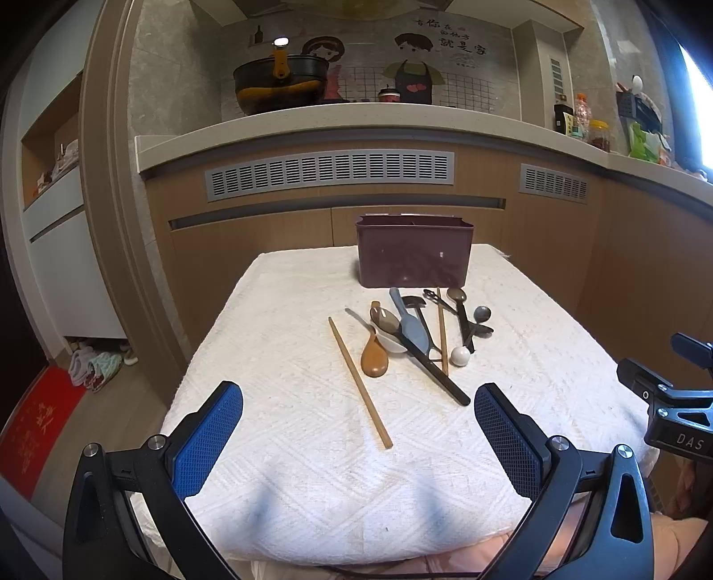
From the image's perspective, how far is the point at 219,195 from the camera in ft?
1.855

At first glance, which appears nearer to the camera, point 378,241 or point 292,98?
point 378,241

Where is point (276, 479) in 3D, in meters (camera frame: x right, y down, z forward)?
(-0.063, 0.139, 0.175)

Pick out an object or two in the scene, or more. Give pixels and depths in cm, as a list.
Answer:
- cloth-covered table [276, 469]: 18.3 cm
- lone chopstick [359, 382]: 26.9 cm
- brown holder [415, 256]: 41.6 cm

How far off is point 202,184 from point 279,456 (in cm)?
63.0

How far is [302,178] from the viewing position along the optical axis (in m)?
0.563

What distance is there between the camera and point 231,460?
0.610ft

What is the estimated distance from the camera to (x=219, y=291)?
0.691m

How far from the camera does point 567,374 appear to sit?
24.4cm

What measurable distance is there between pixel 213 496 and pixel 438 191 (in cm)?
67.1

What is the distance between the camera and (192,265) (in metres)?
0.649

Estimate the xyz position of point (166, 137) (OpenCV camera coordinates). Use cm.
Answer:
(-57.1, -49.2, 56.1)

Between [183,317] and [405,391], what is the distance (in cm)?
75.6

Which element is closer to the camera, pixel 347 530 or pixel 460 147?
pixel 347 530

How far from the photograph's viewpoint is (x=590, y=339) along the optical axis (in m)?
0.288

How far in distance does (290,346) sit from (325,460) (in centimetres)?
16.0

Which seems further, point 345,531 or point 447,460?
point 447,460

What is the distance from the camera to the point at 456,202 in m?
0.603
